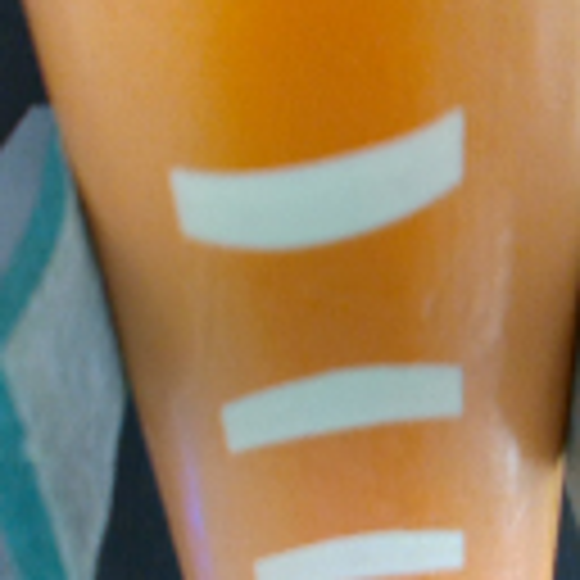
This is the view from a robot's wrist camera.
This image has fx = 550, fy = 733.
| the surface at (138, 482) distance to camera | 14 cm |
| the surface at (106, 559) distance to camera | 15 cm |
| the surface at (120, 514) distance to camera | 14 cm |
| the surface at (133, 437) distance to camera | 14 cm |
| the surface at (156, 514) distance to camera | 15 cm |
